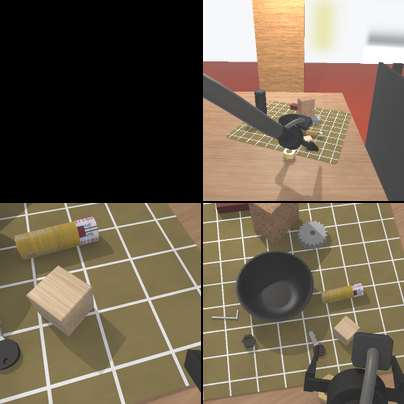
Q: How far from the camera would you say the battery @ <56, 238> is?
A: 154 mm
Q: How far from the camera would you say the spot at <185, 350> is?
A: 128 mm
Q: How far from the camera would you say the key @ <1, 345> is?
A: 126 mm
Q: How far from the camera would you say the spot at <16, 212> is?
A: 197 mm
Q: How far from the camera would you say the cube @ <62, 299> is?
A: 113 mm
